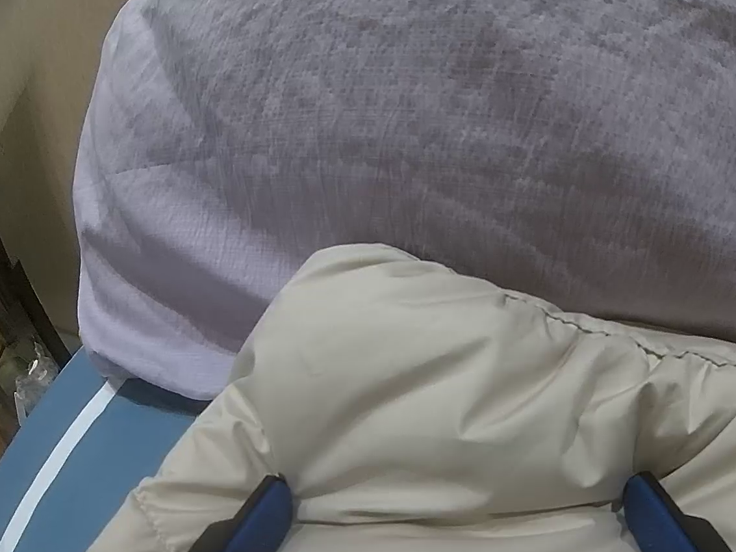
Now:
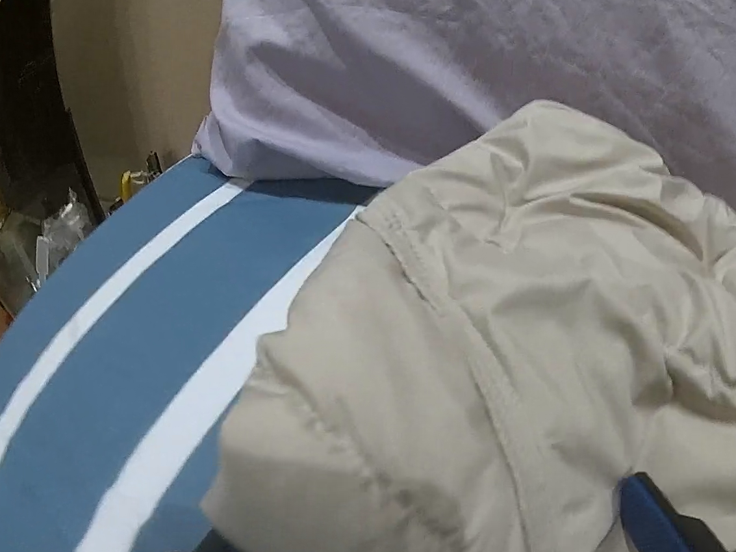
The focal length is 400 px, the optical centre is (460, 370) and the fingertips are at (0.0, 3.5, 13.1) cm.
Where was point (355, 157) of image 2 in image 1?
[179, 358]
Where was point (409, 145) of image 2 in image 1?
[227, 330]
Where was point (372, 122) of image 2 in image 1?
[191, 309]
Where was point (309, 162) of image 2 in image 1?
[138, 372]
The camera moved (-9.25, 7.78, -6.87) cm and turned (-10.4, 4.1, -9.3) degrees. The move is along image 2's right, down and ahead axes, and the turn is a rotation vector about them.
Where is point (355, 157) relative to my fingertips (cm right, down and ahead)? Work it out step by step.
Same point in image 1: (179, 358)
Lens distortion: too large to triangulate
Depth by eye ~ 23.5 cm
Right of the camera ~ -7.0 cm
Down from the camera ~ -14.3 cm
From the fingertips = (right, down, depth) - fingertips = (-7.0, -14.3, 23.5) - (0.0, 3.5, 13.1) = (-7.0, -17.8, 10.4) cm
If I closed now, would that point be between the fingertips? no
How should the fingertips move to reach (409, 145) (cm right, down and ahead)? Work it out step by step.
Same point in image 1: (227, 330)
Lens distortion: too large to triangulate
Depth by eye ~ 22.7 cm
Right of the camera ~ -3.3 cm
Down from the camera ~ -14.5 cm
From the fingertips = (right, down, depth) - fingertips = (-3.3, -14.5, 22.7) - (0.0, 3.5, 13.1) = (-3.3, -18.0, 9.6) cm
If I closed now, would that point be between the fingertips? no
